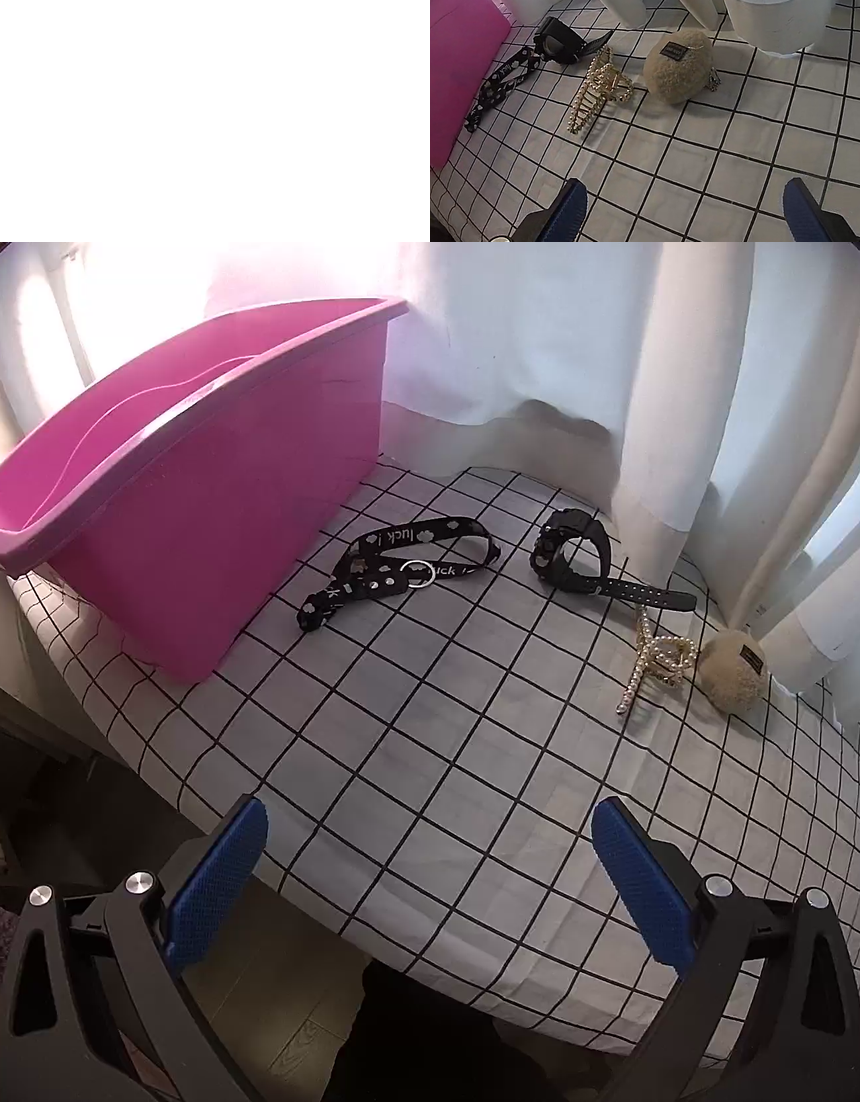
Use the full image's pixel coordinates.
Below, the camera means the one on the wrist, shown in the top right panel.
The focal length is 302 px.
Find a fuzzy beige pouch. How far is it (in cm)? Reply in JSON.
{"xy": [679, 66], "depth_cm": 26.3}
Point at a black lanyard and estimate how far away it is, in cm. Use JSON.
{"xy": [502, 83], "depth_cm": 41.0}
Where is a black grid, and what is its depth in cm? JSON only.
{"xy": [831, 170], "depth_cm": 21.7}
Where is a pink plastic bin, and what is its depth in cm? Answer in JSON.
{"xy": [433, 71], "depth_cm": 34.0}
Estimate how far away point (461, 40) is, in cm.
38.4
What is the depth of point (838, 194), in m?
0.206
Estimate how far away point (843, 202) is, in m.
0.202
